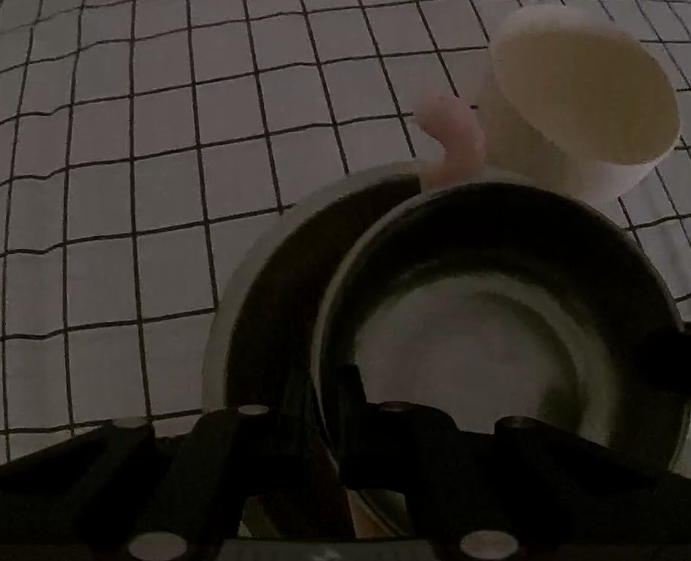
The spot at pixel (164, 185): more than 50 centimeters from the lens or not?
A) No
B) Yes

A) No

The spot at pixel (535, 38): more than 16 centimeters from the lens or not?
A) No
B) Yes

B) Yes

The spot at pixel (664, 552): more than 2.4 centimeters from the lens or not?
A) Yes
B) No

A) Yes

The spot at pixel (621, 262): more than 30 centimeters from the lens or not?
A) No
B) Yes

A) No

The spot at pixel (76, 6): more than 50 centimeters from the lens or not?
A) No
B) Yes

A) No

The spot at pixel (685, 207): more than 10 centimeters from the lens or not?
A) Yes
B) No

A) Yes

